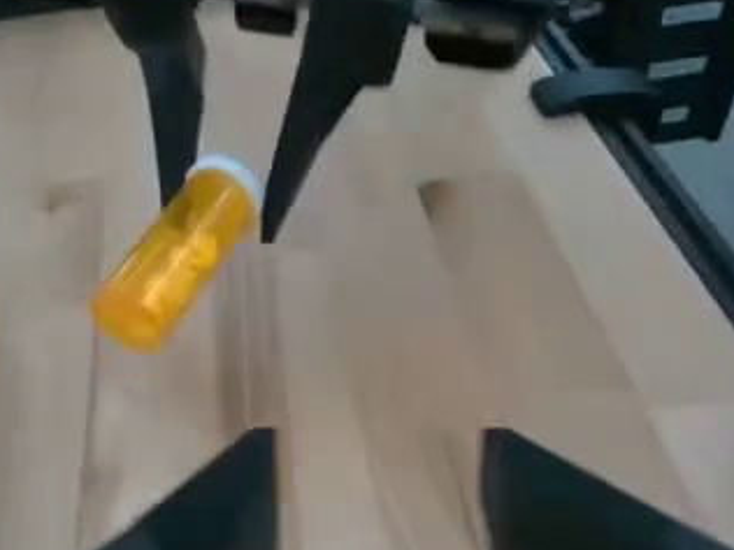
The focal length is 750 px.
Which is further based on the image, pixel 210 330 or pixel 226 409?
pixel 210 330

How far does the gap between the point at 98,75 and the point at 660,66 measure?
42.1cm

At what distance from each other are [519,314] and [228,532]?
224mm

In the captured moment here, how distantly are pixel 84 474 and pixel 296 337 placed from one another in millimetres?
89

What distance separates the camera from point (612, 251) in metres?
0.306

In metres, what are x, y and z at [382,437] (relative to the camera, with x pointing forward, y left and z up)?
(0.245, -0.005, -0.054)

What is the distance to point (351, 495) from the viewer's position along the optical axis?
0.230 m

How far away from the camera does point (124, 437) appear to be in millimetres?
248

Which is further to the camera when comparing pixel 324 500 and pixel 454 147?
pixel 454 147

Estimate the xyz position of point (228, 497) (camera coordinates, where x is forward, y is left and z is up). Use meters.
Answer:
(0.079, 0.015, -0.024)

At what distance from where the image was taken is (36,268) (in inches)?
12.38

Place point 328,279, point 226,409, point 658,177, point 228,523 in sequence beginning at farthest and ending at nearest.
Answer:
1. point 658,177
2. point 328,279
3. point 226,409
4. point 228,523

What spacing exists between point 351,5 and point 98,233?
0.168 meters

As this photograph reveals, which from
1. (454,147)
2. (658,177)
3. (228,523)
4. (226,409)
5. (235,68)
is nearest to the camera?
(228,523)

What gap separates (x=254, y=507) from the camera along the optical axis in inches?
3.15

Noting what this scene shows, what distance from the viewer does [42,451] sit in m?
0.245

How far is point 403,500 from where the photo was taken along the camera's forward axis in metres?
0.228

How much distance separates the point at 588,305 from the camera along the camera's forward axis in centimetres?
28.5

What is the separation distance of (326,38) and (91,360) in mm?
145

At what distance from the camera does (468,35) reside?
264 millimetres

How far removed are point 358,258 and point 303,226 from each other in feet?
0.108

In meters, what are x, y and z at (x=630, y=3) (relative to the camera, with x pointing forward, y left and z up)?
(0.571, -0.189, 0.195)

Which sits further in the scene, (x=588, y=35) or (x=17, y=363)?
(x=588, y=35)
